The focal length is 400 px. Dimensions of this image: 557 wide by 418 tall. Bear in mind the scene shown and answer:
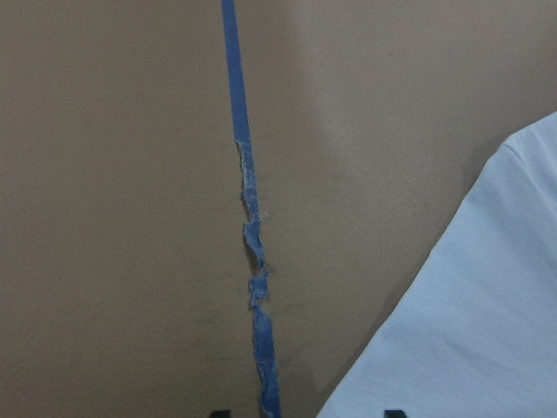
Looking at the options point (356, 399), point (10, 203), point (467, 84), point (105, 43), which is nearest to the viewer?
point (356, 399)

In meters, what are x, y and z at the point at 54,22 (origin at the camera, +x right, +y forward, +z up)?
(-0.161, 0.290, 0.136)

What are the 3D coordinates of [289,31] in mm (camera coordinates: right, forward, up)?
(8, 312, 138)

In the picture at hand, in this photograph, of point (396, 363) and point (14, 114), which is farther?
point (14, 114)

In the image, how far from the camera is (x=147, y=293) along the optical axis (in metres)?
0.199

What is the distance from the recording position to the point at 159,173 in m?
0.235

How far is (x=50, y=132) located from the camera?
241 millimetres

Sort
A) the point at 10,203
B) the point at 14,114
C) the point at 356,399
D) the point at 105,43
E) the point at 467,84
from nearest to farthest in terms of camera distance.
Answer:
the point at 356,399 → the point at 10,203 → the point at 14,114 → the point at 105,43 → the point at 467,84

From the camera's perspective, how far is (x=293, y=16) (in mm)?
323

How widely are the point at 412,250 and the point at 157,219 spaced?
0.466 ft

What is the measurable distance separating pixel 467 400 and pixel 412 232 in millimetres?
89

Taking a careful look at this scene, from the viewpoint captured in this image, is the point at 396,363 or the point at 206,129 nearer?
the point at 396,363

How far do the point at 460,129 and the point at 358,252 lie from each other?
128mm

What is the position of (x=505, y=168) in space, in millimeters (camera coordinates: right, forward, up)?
(144, 257, 27)

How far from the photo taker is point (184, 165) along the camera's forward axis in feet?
0.785

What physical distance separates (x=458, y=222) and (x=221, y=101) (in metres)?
0.167

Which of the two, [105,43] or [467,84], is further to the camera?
[467,84]

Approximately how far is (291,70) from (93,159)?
0.147 m

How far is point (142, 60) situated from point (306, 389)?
0.234 m

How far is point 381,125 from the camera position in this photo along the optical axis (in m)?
0.273

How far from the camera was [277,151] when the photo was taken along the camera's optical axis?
0.252 meters

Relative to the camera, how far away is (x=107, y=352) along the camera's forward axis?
183 mm

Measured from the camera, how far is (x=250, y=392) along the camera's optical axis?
0.595ft
